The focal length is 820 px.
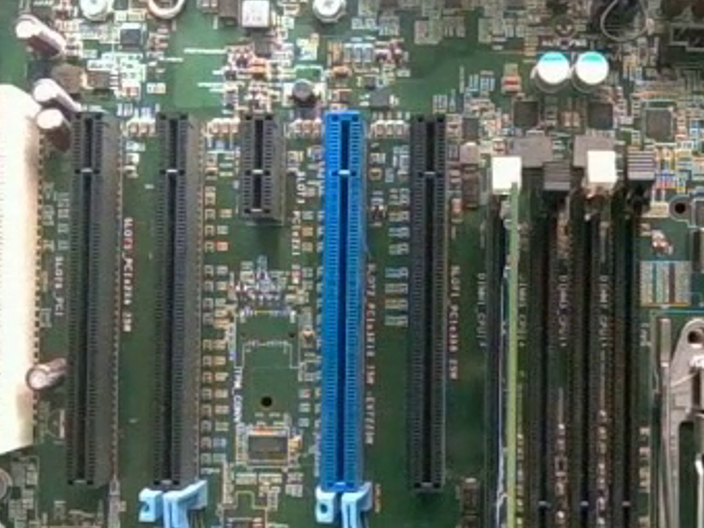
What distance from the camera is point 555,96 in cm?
20.5

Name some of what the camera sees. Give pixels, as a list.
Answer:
- ram (512, 388)

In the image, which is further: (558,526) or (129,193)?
(129,193)

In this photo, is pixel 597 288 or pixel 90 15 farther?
pixel 90 15

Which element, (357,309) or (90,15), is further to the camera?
(90,15)

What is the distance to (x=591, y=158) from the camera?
7.28 inches

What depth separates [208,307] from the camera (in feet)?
0.695

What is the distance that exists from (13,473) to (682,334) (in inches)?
6.76

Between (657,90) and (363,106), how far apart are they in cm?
7.5

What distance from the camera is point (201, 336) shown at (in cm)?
21.2

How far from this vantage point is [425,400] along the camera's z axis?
0.198 metres

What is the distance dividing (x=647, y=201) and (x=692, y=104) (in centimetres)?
3.3

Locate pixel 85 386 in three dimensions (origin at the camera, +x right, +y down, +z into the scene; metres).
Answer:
(-0.064, 0.030, 0.207)

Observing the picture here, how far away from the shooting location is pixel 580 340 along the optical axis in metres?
0.198

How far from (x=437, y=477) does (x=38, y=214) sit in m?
0.119

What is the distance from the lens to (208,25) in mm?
217

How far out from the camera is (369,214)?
0.683ft

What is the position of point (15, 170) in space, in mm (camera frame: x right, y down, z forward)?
(-80, -22, 210)
